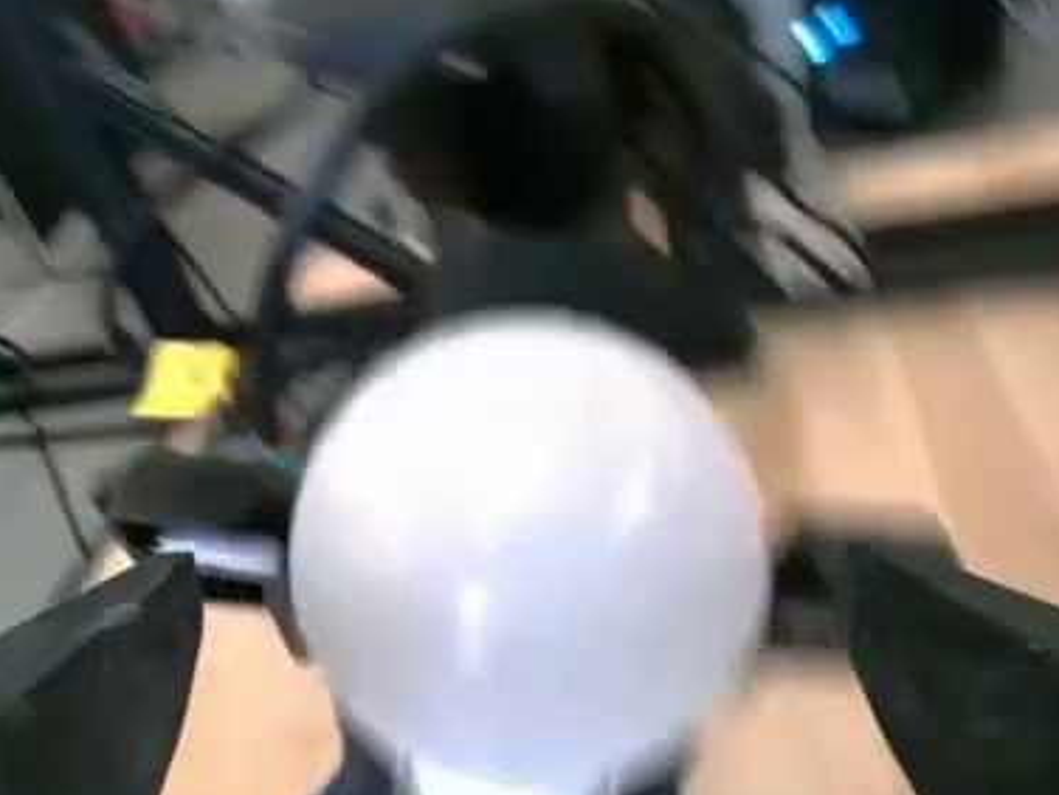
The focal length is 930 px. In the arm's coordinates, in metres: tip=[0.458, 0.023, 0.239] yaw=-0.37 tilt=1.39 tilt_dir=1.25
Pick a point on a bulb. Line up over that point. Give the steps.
Bulb: at (525, 562)
Going straight down, the gripper lands at: (532, 595)
Gap right in the image ~ 0.001 m
Gap up in the image ~ -0.004 m
Image right, in the arm's axes = (cos(yaw), sin(yaw)) = (cos(-0.37), sin(-0.37)) = (0.932, -0.362)
Image up, in the arm's axes = (-sin(yaw), cos(yaw)) = (0.362, 0.932)
Move = gap right * image right + gap up * image up = 0.001 * (0.932, -0.362) + (-0.004) * (0.362, 0.932) = (-0.001, -0.004) m
Goal = tip + move = (0.458, 0.023) + (-0.001, -0.004) = (0.457, 0.019) m
Length of the move = sqrt((-0.001)**2 + (-0.004)**2) = 0.004 m
Already lined up (within 0.02 m)? 0.004 < 0.02, so yes
